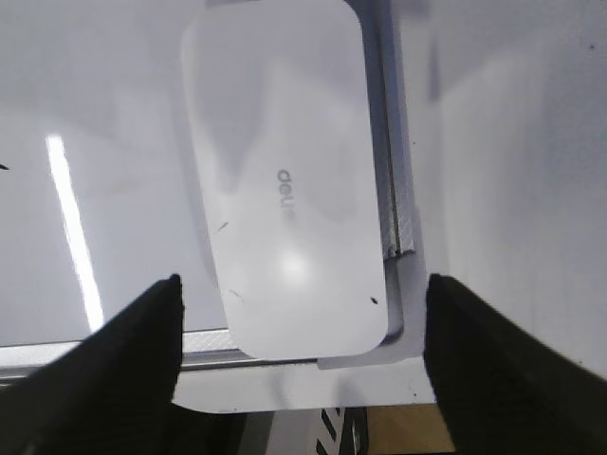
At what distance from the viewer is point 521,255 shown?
208mm

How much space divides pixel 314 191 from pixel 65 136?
12.0 cm

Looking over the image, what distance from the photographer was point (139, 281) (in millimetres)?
222

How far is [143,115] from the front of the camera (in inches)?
7.95

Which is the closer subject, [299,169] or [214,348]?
[299,169]

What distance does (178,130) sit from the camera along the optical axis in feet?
0.663

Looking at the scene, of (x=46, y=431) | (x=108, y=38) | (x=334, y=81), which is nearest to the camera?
(x=46, y=431)

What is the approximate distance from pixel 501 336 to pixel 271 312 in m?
0.105

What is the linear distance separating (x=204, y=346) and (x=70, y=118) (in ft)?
0.392

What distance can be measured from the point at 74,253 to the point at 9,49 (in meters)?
0.093

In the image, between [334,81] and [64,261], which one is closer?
[334,81]

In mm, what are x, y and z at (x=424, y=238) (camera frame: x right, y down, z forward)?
(53, 13, 209)

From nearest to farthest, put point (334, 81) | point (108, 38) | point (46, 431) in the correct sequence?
point (46, 431) < point (334, 81) < point (108, 38)

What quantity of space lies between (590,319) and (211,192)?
0.178 m

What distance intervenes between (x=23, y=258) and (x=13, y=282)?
0.014 metres

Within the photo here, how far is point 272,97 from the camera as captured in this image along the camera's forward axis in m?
0.159

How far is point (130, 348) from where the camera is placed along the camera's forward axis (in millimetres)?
85

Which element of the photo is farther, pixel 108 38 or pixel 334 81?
pixel 108 38

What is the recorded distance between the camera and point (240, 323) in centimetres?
18.0

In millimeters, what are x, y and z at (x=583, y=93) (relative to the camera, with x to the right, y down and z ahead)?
(112, -47, 190)

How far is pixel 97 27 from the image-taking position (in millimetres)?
194

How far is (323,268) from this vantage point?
0.171m

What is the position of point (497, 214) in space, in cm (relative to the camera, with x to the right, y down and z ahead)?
(8.4, 0.2, 20.4)
